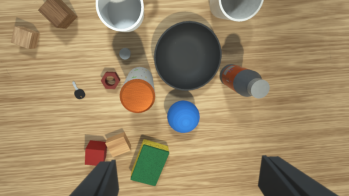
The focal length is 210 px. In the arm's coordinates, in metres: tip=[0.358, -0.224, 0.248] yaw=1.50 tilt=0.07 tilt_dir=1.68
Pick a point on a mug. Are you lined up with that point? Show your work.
Mug: pixel (121, 13)
Going straight down, the gripper lands at: (156, 67)
Gap right in the image: about -0.062 m
Gap up in the image: about 0.098 m
Image right, in the arm's axes = (cos(yaw), sin(yaw)) = (cos(1.50), sin(1.50)) = (0.071, 0.997)
Image up, in the arm's axes = (-sin(yaw), cos(yaw)) = (-0.997, 0.071)
Move = gap right * image right + gap up * image up = -0.062 * (0.071, 0.997) + 0.098 * (-0.997, 0.071) = (-0.102, -0.055) m
Target = tip + move = (0.358, -0.224) + (-0.102, -0.055) = (0.256, -0.279) m
Length of the move = sqrt((-0.102)^2 + (-0.055)^2) = 0.116 m
Lined up (within 0.02 m)? 0.116 >= 0.02, so no
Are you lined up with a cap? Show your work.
Cap: pixel (125, 53)
Going straight down, the gripper lands at: (156, 67)
Gap right in the image: about -0.058 m
Gap up in the image: about 0.027 m
Image right, in the arm's axes = (cos(yaw), sin(yaw)) = (cos(1.50), sin(1.50)) = (0.071, 0.997)
Image up, in the arm's axes = (-sin(yaw), cos(yaw)) = (-0.997, 0.071)
Move = gap right * image right + gap up * image up = -0.058 * (0.071, 0.997) + 0.027 * (-0.997, 0.071) = (-0.031, -0.056) m
Target = tip + move = (0.358, -0.224) + (-0.031, -0.056) = (0.327, -0.280) m
Length of the move = sqrt((-0.031)^2 + (-0.056)^2) = 0.064 m
Lined up (within 0.02 m)? 0.064 >= 0.02, so no
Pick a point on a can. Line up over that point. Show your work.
Can: pixel (137, 90)
Going straight down, the gripper lands at: (156, 67)
Gap right in the image: about -0.033 m
Gap up in the image: about -0.017 m
Image right, in the arm's axes = (cos(yaw), sin(yaw)) = (cos(1.50), sin(1.50)) = (0.071, 0.997)
Image up, in the arm's axes = (-sin(yaw), cos(yaw)) = (-0.997, 0.071)
Move = gap right * image right + gap up * image up = -0.033 * (0.071, 0.997) + (-0.017) * (-0.997, 0.071) = (0.015, -0.034) m
Target = tip + move = (0.358, -0.224) + (0.015, -0.034) = (0.373, -0.258) m
Length of the move = sqrt(0.015^2 + (-0.034)^2) = 0.037 m
Lined up before the move (within 0.02 m)? 0.037 >= 0.02, so no
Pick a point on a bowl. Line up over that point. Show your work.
Bowl: pixel (187, 55)
Going straight down, the gripper lands at: (156, 67)
Gap right in the image: about 0.064 m
Gap up in the image: about 0.018 m
Image right, in the arm's axes = (cos(yaw), sin(yaw)) = (cos(1.50), sin(1.50)) = (0.071, 0.997)
Image up, in the arm's axes = (-sin(yaw), cos(yaw)) = (-0.997, 0.071)
Move = gap right * image right + gap up * image up = 0.064 * (0.071, 0.997) + 0.018 * (-0.997, 0.071) = (-0.013, 0.065) m
Target = tip + move = (0.358, -0.224) + (-0.013, 0.065) = (0.345, -0.159) m
Length of the move = sqrt((-0.013)^2 + 0.065^2) = 0.066 m
Lined up before the move (within 0.02 m)? 0.066 >= 0.02, so no
